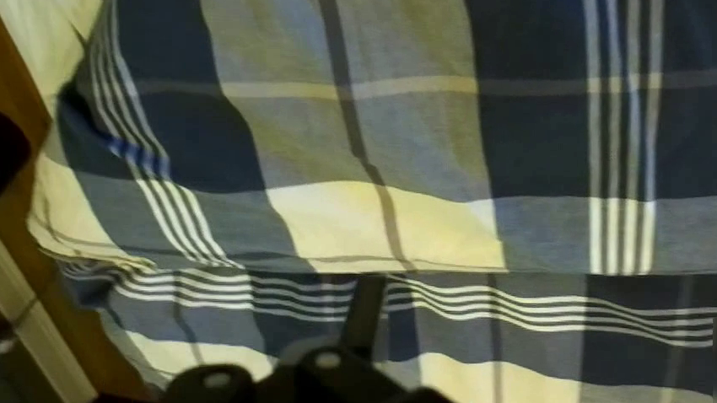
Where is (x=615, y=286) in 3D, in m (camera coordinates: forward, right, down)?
(0.469, 0.204, 0.067)

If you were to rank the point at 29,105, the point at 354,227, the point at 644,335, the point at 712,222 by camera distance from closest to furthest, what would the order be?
1. the point at 712,222
2. the point at 354,227
3. the point at 644,335
4. the point at 29,105

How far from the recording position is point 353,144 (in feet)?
1.267

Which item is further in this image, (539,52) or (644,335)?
(644,335)

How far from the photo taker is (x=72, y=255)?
552 mm

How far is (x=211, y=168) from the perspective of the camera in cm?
43.1

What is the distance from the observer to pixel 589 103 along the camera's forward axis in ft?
1.063

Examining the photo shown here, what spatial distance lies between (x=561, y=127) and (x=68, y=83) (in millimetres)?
332

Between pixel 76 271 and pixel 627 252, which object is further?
pixel 76 271

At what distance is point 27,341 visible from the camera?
5.690ft

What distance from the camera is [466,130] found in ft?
1.168

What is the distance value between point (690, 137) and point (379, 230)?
0.205 meters

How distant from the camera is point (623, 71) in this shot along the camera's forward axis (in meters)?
0.309

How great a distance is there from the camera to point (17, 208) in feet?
5.066

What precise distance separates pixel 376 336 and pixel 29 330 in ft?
6.095

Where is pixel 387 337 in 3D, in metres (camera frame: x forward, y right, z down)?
(0.582, 0.028, 0.129)

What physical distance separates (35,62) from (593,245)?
0.458 m

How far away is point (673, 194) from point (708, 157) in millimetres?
30

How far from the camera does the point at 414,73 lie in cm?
34.8

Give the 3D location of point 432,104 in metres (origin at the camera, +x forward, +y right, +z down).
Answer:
(0.354, 0.043, -0.056)

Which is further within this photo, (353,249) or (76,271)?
(76,271)

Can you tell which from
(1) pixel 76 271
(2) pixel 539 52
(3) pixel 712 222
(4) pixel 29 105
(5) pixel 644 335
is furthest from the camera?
(4) pixel 29 105

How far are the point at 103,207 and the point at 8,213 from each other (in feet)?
4.083
